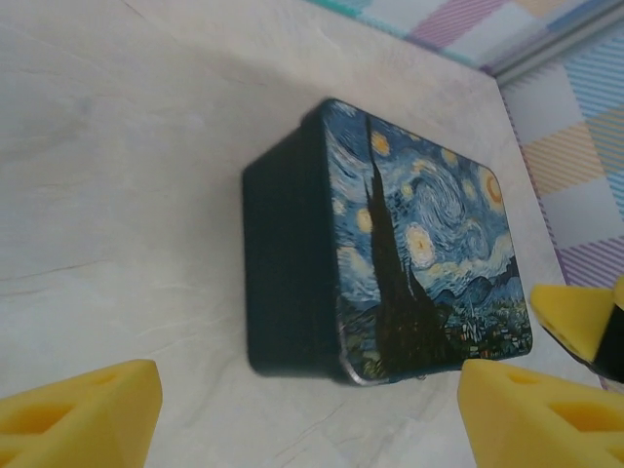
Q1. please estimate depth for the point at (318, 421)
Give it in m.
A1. Its depth is about 0.217 meters.

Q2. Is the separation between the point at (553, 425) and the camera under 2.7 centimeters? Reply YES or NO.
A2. NO

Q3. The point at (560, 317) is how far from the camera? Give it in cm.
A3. Looks like 28.5 centimeters.

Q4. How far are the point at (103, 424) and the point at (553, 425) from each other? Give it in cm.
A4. Straight line: 7.7 centimeters.

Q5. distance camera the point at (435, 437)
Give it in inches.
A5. About 10.9 inches.

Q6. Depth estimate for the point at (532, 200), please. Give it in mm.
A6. Maybe 542 millimeters.

